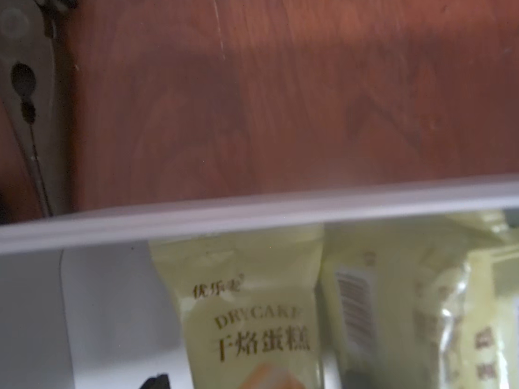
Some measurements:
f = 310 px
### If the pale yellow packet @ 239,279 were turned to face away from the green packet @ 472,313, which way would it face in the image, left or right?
left

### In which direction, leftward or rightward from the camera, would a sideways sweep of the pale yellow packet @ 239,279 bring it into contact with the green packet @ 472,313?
rightward

